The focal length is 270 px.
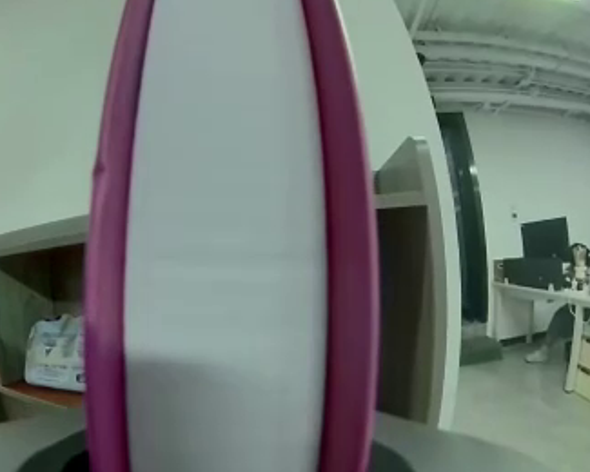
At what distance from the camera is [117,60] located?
5.6 cm

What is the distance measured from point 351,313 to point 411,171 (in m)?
0.219

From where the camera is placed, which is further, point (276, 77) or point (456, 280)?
point (456, 280)

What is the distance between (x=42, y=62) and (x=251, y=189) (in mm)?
742

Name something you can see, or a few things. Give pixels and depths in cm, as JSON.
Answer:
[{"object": "book", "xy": [224, 146], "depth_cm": 6.2}]

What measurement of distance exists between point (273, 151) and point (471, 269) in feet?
11.808

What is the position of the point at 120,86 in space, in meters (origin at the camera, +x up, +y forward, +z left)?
(0.039, 0.055, 0.041)

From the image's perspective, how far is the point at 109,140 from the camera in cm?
5.2

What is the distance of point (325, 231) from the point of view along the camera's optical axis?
6.7 cm

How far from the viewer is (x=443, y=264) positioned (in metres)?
0.225

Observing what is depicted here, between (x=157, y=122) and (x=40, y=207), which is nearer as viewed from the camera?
(x=157, y=122)

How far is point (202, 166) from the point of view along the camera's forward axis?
2.33 inches

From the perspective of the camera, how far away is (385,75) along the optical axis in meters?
0.377

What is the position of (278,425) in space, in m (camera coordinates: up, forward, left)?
(-0.044, 0.057, 0.002)

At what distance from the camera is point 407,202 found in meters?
0.226

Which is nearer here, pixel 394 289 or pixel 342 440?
pixel 342 440

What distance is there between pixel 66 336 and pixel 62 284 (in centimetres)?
12.8

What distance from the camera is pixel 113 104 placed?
2.13 inches
